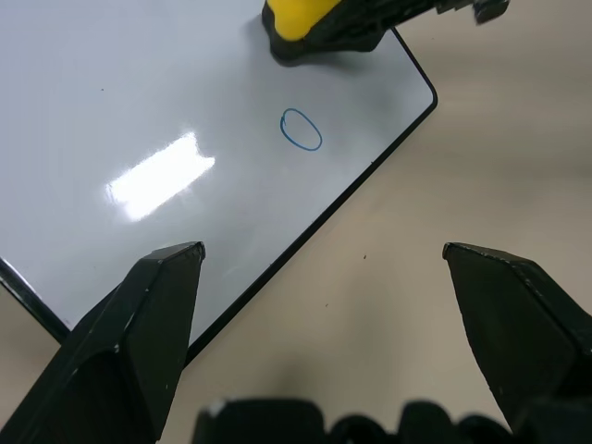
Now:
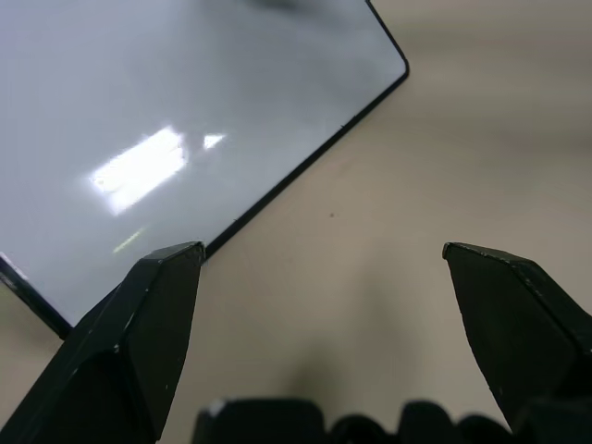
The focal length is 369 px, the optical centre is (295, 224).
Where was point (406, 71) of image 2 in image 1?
[434, 101]
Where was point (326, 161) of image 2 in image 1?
[359, 196]
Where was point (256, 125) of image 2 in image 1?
[293, 164]
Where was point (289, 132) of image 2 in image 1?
[325, 169]
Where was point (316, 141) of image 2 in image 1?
[350, 176]
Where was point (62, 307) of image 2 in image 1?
hidden
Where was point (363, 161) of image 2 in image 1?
[395, 196]
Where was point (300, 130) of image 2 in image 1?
[334, 167]
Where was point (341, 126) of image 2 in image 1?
[373, 160]
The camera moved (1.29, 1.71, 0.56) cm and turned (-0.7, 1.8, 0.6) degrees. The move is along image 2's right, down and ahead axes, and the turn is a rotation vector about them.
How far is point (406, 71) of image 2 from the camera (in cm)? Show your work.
Match in image 1: (434, 101)
Lens distortion: small
Without the rotation = (434, 101) rotated by (0.7, -1.8, -0.6) degrees = (420, 96)
Parallax in y = 96 - 71 = 25 px
Pixels from centre = 96 - 224 = -128 px
Depth = (focal length * move down - pixels from centre * move ahead) / parallax = (369 * 1.71 - (-128) * 0.56) / 25 = (630.99 - (-71.68)) / 25 = 702.67 / 25 = 28.1 cm
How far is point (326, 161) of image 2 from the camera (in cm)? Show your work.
Match in image 1: (359, 196)
Lens distortion: small
Without the rotation = (359, 196) rotated by (0.7, -1.8, -0.6) degrees = (347, 191)
Parallax in y = 191 - 161 = 30 px
Pixels from centre = 191 - 224 = -33 px
Depth = (focal length * move down - pixels from centre * move ahead) / parallax = (369 * 1.71 - (-33) * 0.56) / 30 = (630.99 - (-18.48)) / 30 = 649.47 / 30 = 21.6 cm
